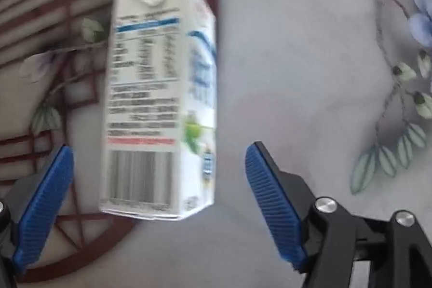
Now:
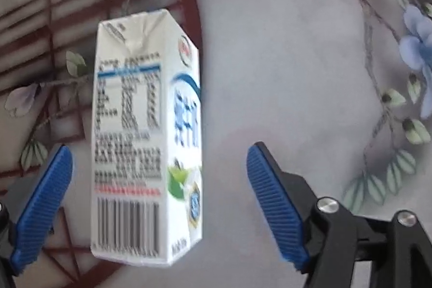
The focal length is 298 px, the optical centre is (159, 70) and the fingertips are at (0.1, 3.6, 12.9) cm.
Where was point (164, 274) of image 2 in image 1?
[172, 243]
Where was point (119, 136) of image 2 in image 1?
[135, 86]
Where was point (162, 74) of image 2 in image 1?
[180, 26]
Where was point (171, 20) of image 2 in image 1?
out of view
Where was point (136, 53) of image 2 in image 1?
[155, 8]
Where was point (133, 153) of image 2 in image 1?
[149, 102]
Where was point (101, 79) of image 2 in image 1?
[119, 33]
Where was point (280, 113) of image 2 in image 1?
[292, 81]
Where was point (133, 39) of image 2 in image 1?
out of view
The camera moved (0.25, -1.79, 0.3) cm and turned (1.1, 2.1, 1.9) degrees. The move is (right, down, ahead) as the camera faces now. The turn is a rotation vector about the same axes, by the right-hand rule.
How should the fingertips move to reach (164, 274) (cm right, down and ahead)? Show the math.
Same point in image 1: (172, 243)
Lens distortion: too large to triangulate
Depth ≈ 14.4 cm
Right of the camera ≈ 0.3 cm
Down from the camera ≈ 11.9 cm
Offset = (right, down, depth) - fingertips = (0.3, 11.9, 14.4) - (0.1, 3.6, 12.9) = (0.2, 8.3, 1.5) cm
Is that point where the fingertips would close? no
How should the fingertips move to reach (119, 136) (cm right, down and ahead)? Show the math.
Same point in image 1: (135, 86)
Lens distortion: small
Without the rotation = (135, 86) rotated by (-1.1, -2.1, -1.9) degrees = (125, 93)
Disparity in y = 93 - 136 = -43 px
Pixels from centre = 93 - 70 = 23 px
Depth = (focal length · move down - pixels from centre · move ahead) / disparity = (298 · (-1.79) - 23 · 0.3) / (-43) = (-533.42 - 6.9) / (-43) = -540.32 / (-43) = 12.6 cm
Right of the camera ≈ -1.8 cm
Down from the camera ≈ 2.9 cm
Offset = (right, down, depth) - fingertips = (-1.8, 2.9, 12.6) - (0.1, 3.6, 12.9) = (-1.9, -0.7, -0.3) cm
Is that point where the fingertips would close? yes
